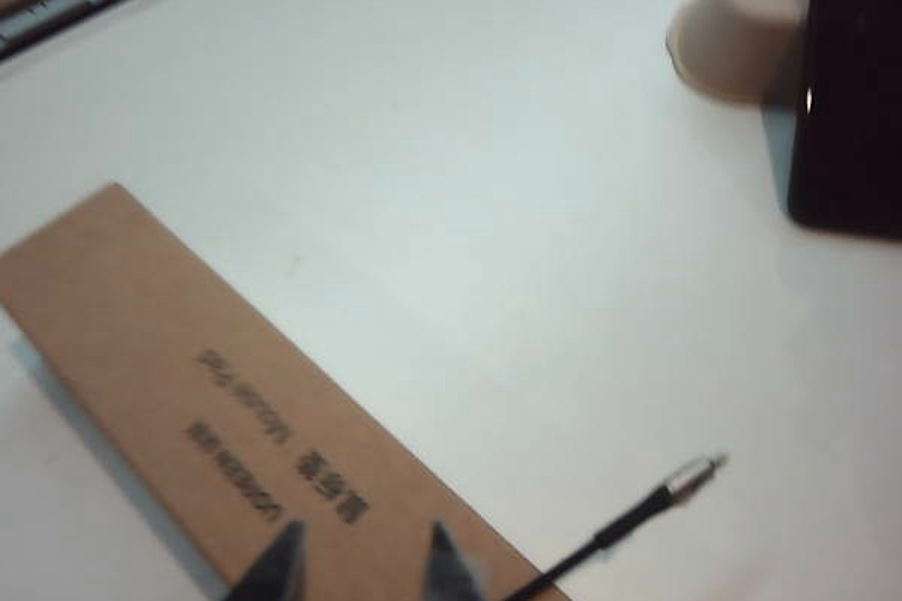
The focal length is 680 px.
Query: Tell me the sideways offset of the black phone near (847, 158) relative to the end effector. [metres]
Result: 0.221 right
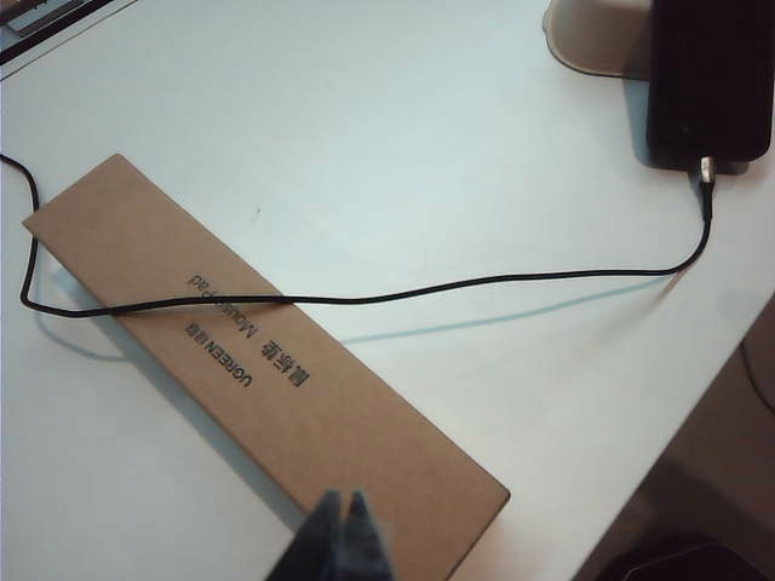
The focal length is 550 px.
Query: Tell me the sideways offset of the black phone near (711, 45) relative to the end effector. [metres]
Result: 0.224 right
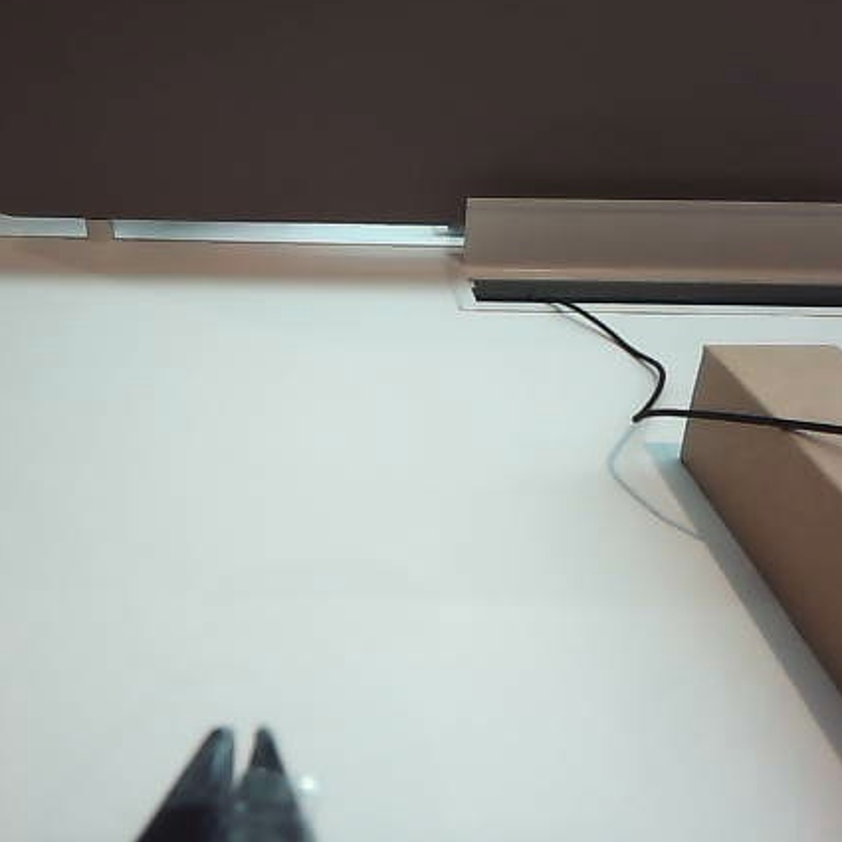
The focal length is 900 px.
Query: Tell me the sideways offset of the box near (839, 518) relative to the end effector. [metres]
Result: 0.193 right
